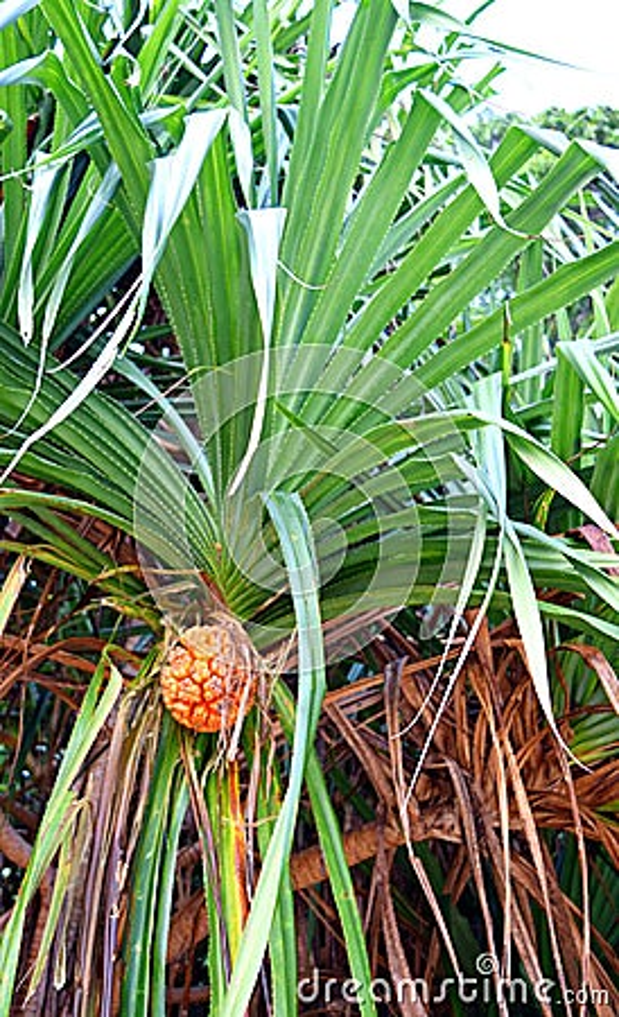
Q1. Is the ripe pandanus fruit at (x=211, y=676) small enough across to fit a 0.39 metres opening?
A1. yes

Q2. What's the as-the-crow-flies distance from the green leaf at (x=301, y=737) to the ripe pandanus fruit at (x=211, y=676)? Round it. Answer in a sentence.
A2. In the real scene, the green leaf at (x=301, y=737) and the ripe pandanus fruit at (x=211, y=676) are separated by 0.4 metres, point to point.

Q3. I'd like to know which is nearer the camera: the ripe pandanus fruit at (x=211, y=676) or the green leaf at (x=301, y=737). Answer in a sentence.
A3. Measured from the camera, the closer of the ripe pandanus fruit at (x=211, y=676) and the green leaf at (x=301, y=737) is the green leaf.

